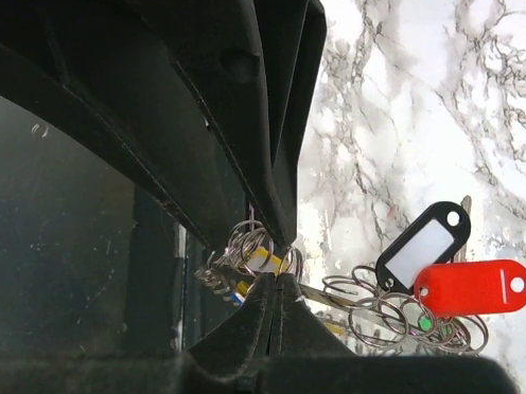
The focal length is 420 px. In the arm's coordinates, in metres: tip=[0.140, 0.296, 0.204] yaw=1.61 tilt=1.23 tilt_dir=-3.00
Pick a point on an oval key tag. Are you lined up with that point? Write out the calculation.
Oval key tag: at (439, 231)
Spot straight below the gripper: (358, 334)
Offset right in the image ≈ 0.059 m
Offset up in the image ≈ 0.025 m
Image right, in the arm's axes = (cos(yaw), sin(yaw)) = (cos(1.61), sin(1.61)) = (-0.039, 0.999)
Image up, in the arm's axes = (-sin(yaw), cos(yaw)) = (-0.999, -0.039)
Move = offset right × image right + offset up × image up = 0.059 × (-0.039, 0.999) + 0.025 × (-0.999, -0.039) = (-0.027, 0.058) m
Goal = tip + move = (0.140, 0.296) + (-0.027, 0.058) = (0.113, 0.354) m
Distance to move = √((-0.027)² + 0.058²) = 0.064 m
Lined up (within 0.02 m)? 0.064 ≥ 0.02, so no
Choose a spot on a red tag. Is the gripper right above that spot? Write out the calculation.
Red tag: at (454, 289)
Spot straight below the gripper: (358, 334)
Offset right in the image ≈ 0.062 m
Offset up in the image ≈ 0.001 m
Image right, in the arm's axes = (cos(yaw), sin(yaw)) = (cos(1.61), sin(1.61)) = (-0.039, 0.999)
Image up, in the arm's axes = (-sin(yaw), cos(yaw)) = (-0.999, -0.039)
Move = offset right × image right + offset up × image up = 0.062 × (-0.039, 0.999) + 0.001 × (-0.999, -0.039) = (-0.003, 0.062) m
Goal = tip + move = (0.140, 0.296) + (-0.003, 0.062) = (0.137, 0.358) m
Distance to move = √((-0.003)² + 0.062²) = 0.062 m
Lined up (within 0.02 m)? 0.062 ≥ 0.02, so no
